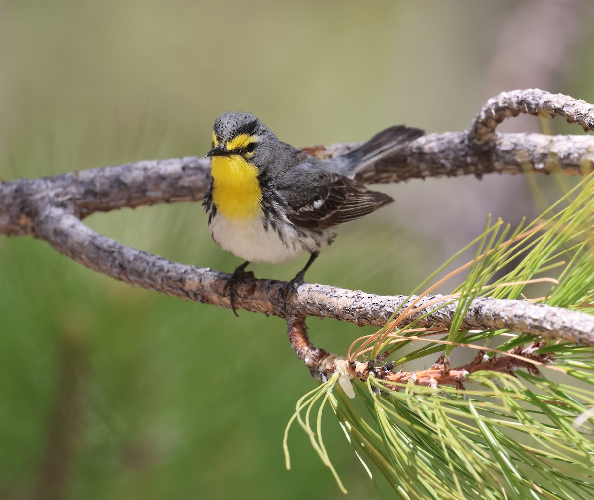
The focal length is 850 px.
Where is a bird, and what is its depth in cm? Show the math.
Pixel: (285, 193)
Endpoints: (208, 215), (422, 133)
Size in the image = √((422 − 208)² + (215 − 133)²) = 229 px
Actual size ≈ 7.8 cm
Distance from the camera = focal length × actual size ÷ size in the image = 850 × 7.8 ÷ 229 = 29.0 cm
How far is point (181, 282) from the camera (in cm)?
25.0
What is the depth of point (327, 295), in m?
0.220
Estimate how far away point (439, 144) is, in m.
0.298
